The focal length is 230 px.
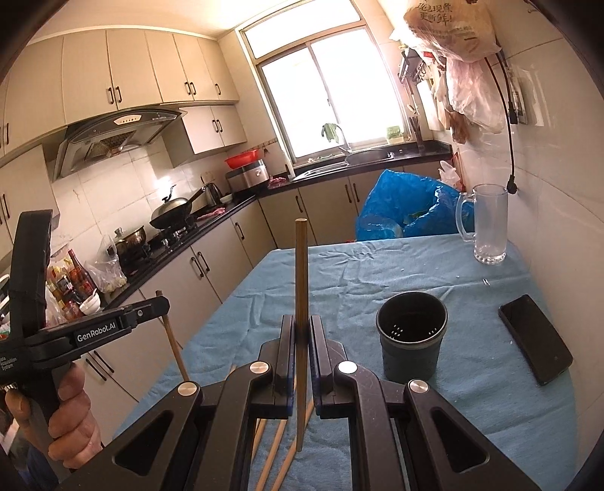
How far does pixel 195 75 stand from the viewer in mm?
1315

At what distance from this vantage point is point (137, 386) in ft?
2.513

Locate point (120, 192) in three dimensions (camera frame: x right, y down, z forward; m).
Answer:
(-1.220, -0.477, 1.204)

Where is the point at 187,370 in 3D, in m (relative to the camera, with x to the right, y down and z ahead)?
(-0.216, 0.213, 0.380)

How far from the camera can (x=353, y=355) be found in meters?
0.321

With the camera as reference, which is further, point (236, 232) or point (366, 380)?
point (236, 232)

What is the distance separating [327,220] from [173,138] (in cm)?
139.2

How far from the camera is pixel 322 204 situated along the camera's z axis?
5.212 ft

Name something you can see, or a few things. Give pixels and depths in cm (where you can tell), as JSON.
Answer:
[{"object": "holder", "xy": [411, 339]}, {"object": "glass mug", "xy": [489, 226]}, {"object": "black phone", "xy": [535, 339]}, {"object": "blue plastic bag", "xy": [407, 204], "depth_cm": 76.2}]

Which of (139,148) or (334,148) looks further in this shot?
(334,148)

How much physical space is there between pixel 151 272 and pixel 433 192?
124.2 cm

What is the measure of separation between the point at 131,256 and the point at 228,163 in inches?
51.18

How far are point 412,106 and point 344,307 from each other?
68.30 inches

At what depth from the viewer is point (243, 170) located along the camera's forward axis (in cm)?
160.3

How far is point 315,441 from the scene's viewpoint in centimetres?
21.7

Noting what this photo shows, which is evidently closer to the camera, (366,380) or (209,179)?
(366,380)

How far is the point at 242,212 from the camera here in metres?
1.581

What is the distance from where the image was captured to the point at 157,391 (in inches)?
13.33
